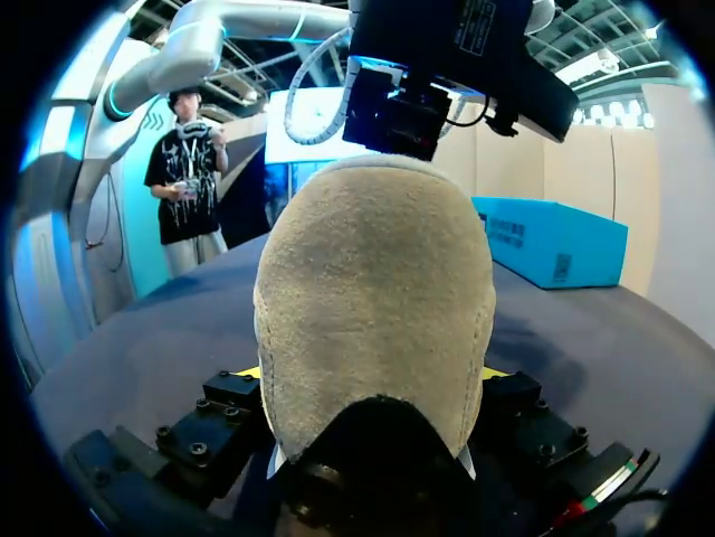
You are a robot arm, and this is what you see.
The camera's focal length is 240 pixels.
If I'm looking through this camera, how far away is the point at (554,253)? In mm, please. 292 mm
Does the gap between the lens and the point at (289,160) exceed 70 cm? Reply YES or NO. YES
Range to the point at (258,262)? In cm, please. 42.9 cm
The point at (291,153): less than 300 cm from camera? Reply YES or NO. YES
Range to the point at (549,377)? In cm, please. 13.3 cm
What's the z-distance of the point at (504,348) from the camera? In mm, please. 178 mm
